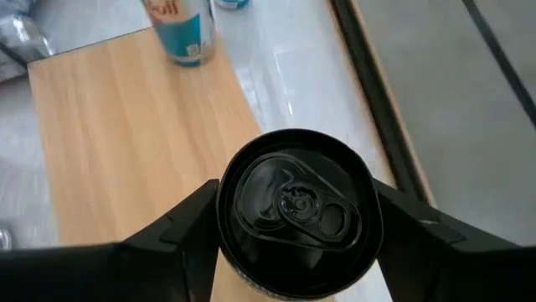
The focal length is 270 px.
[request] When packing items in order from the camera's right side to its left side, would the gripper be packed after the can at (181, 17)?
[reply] no
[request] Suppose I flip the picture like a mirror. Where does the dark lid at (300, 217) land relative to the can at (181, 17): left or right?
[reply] left
